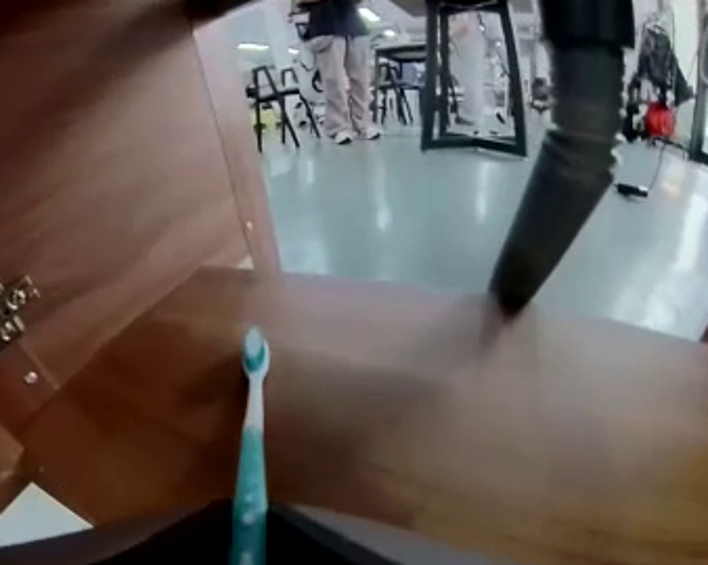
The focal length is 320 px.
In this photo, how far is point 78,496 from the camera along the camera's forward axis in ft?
0.309

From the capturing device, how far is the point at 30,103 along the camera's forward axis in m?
0.117

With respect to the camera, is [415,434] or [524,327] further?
[524,327]

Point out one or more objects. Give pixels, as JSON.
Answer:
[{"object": "wooden shelf", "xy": [566, 440]}, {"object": "black drain pipe", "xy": [566, 103]}]

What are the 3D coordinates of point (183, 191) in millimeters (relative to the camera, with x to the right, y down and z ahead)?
(-146, -87, 253)

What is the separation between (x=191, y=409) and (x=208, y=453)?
31 millimetres

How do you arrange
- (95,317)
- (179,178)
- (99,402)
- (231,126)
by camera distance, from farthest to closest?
(231,126), (179,178), (95,317), (99,402)

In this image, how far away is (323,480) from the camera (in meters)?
0.116

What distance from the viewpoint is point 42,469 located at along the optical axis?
101 mm

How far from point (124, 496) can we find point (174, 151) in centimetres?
26.6

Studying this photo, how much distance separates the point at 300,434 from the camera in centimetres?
13.5

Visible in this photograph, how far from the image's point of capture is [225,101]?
29.5cm

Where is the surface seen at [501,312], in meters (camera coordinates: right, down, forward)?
(0.100, 0.018, 0.217)

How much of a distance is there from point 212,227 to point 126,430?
219 mm

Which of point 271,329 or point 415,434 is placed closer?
point 415,434

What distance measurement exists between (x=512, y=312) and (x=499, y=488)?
12.7cm

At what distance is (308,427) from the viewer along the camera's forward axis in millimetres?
138

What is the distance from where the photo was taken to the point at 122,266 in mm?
194
